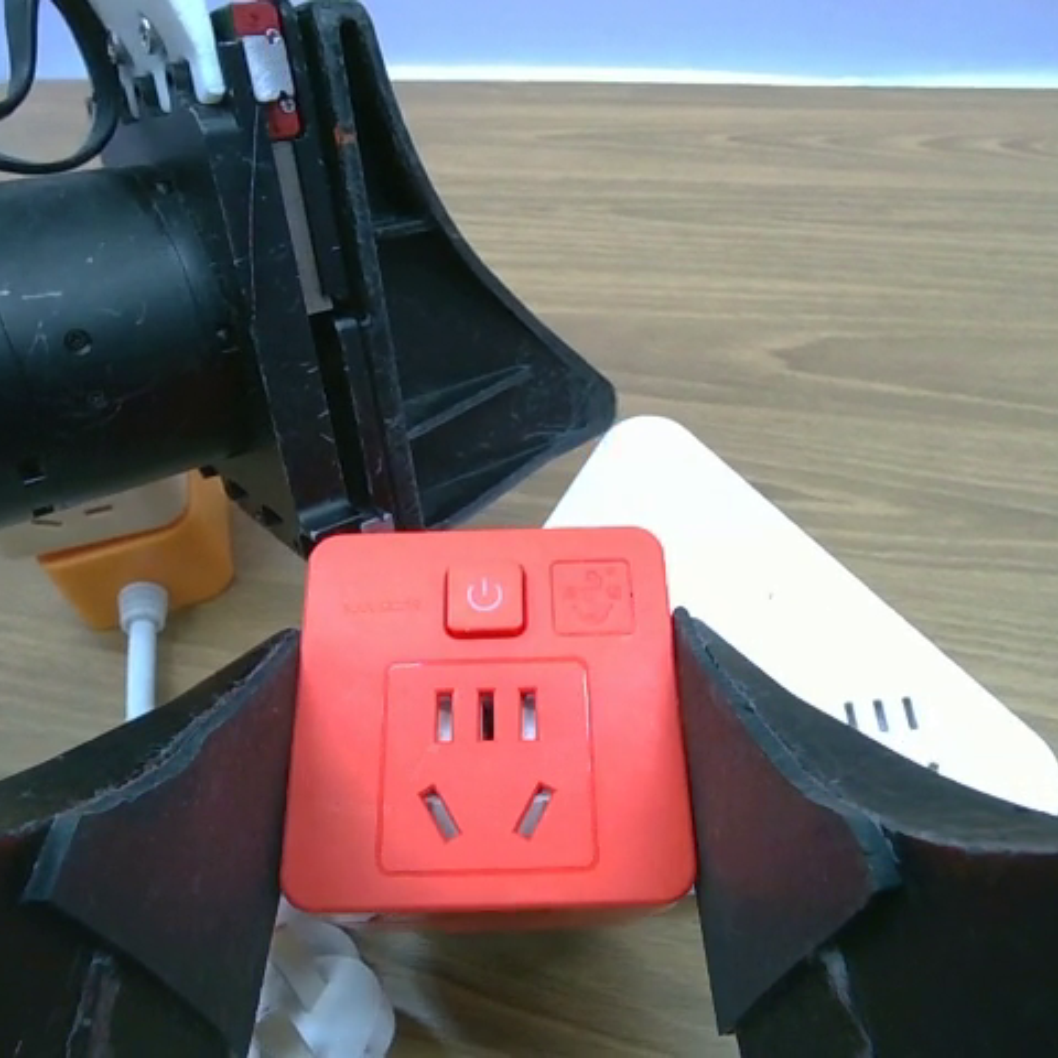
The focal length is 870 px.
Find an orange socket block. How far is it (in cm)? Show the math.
Location: (186, 556)
Endpoints: (75, 605), (227, 521)
Apparent size = sqrt((227 - 75)^2 + (605 - 521)^2) = 174 px
Actual size ≈ 4.7 cm
Depth = focal length * actual size / apparent size = 870 * 4.7 / 174 = 23.5 cm
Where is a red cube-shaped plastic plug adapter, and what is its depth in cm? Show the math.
Location: (488, 765)
Endpoints: (296, 726), (679, 726)
Apparent size = 679 - 296 = 383 px
Actual size ≈ 5.7 cm
Depth = focal length * actual size / apparent size = 870 * 5.7 / 383 = 12.9 cm
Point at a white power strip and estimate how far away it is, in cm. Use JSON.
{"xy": [748, 571], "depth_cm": 19.3}
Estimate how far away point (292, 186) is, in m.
0.137
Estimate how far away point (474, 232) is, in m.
0.352
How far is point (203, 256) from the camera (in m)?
0.140
